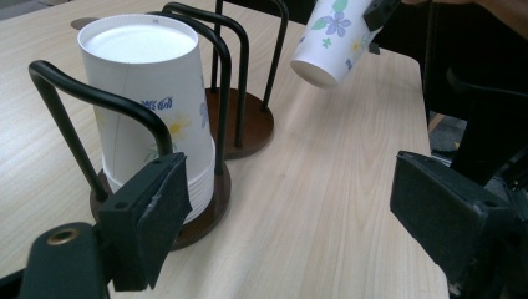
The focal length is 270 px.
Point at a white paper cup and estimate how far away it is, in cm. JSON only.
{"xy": [338, 36], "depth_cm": 23.4}
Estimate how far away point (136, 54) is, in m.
0.12
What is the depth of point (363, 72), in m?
0.43
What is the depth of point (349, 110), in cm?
35.2
